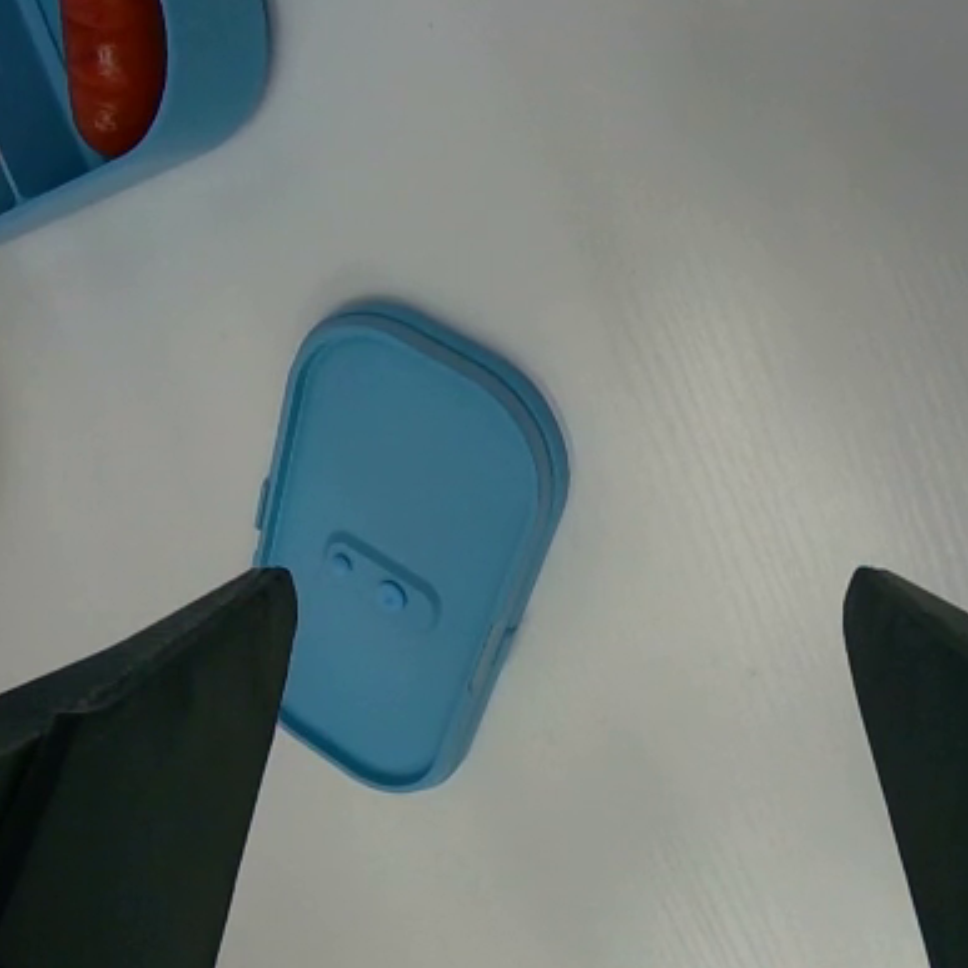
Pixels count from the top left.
Prompt: If the robot turned its wrist camera as little as possible so that the red sausage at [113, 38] just slipped out of view, would it turn right or left?
Response: right

Prompt: Would a line sliding down from the top of the photo reach the red sausage before the blue lid?
Response: yes

Prompt: In normalised coordinates running from -1 at the right edge to +1 at the left edge, is the red sausage's horizontal coordinate positive or negative?
Response: positive

